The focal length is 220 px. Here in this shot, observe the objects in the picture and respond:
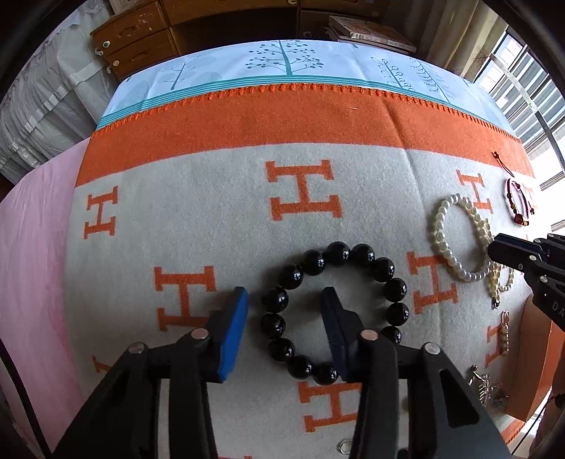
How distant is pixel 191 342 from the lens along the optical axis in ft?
0.23

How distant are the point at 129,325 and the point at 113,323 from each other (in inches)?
0.70

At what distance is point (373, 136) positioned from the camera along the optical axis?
0.500ft

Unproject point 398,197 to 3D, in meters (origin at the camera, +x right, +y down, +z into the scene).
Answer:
(0.086, -0.030, 0.140)

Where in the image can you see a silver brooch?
[487,385]

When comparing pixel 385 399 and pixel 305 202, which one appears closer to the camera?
pixel 385 399

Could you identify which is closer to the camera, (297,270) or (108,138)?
(297,270)

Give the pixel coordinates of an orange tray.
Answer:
(536, 357)

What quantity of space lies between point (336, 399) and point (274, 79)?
0.889 ft

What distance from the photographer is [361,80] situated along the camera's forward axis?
172 mm

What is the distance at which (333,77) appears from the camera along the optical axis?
0.17 metres

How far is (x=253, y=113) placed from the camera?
0.16 metres

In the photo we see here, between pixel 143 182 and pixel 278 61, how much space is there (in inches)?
7.33

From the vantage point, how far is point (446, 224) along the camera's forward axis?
135 millimetres

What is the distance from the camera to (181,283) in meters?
0.13

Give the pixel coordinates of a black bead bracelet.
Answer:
(337,254)

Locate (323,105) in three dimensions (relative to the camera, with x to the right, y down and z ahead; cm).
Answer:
(3.7, -11.6, 16.0)

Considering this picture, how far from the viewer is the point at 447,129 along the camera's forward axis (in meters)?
0.16

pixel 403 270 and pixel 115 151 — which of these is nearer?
pixel 403 270

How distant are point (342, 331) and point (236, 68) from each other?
0.833 ft
